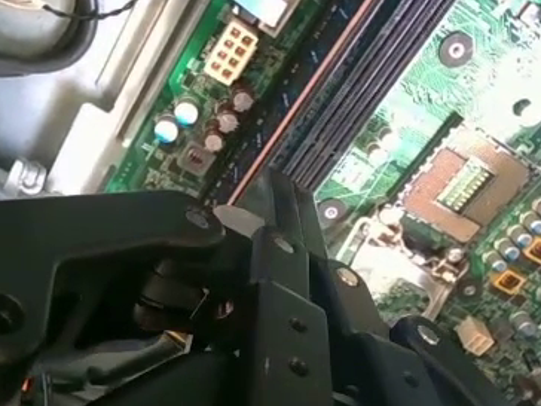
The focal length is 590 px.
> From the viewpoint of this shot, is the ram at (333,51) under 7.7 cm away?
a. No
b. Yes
a. No
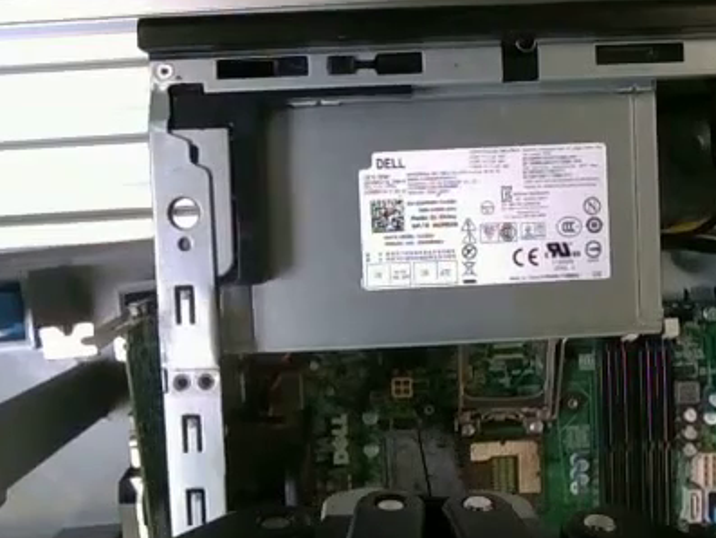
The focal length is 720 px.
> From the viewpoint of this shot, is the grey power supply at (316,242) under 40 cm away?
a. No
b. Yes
b. Yes
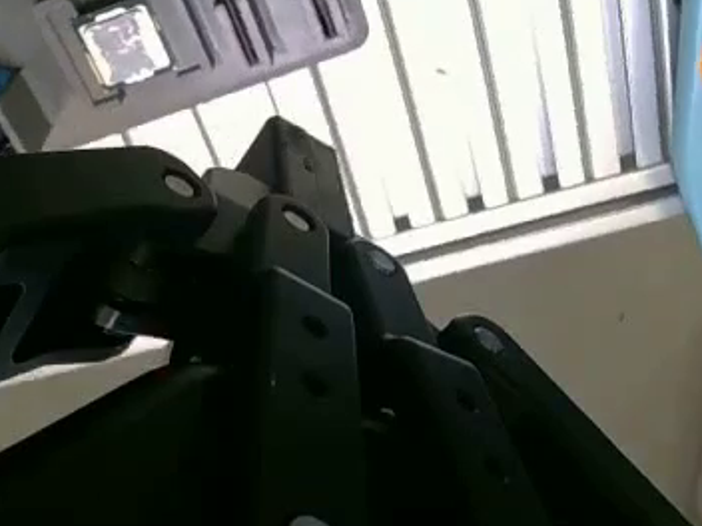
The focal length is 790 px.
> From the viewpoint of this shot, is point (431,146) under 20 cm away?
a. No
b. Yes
a. No
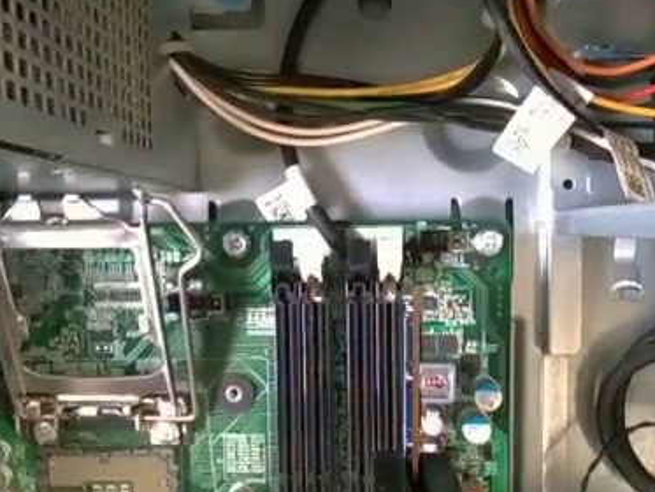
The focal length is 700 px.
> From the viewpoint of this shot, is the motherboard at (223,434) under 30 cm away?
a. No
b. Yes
b. Yes
